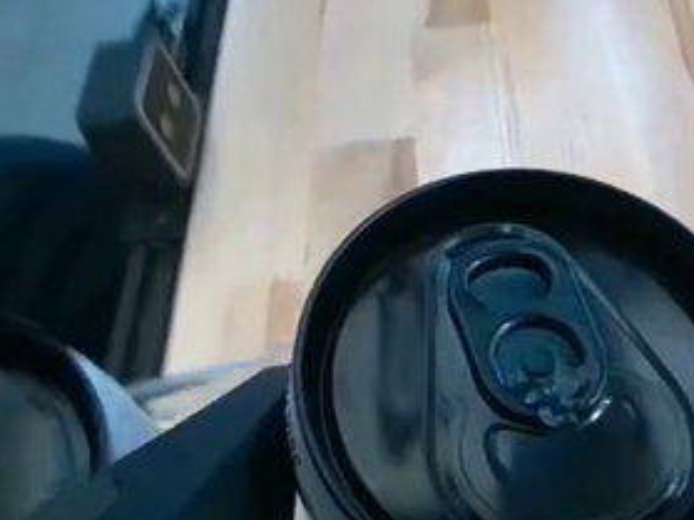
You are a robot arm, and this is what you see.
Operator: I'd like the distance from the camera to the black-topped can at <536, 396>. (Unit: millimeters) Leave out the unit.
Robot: 83
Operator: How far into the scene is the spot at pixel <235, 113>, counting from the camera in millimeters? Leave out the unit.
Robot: 378
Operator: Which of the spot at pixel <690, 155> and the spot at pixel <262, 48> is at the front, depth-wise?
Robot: spot at pixel <690, 155>
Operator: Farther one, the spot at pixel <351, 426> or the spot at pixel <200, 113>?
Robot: spot at pixel <200, 113>
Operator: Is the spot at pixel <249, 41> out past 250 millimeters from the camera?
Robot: Yes.
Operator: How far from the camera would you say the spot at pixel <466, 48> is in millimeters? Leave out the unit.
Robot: 374
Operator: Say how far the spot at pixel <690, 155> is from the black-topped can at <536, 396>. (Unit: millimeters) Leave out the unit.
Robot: 264
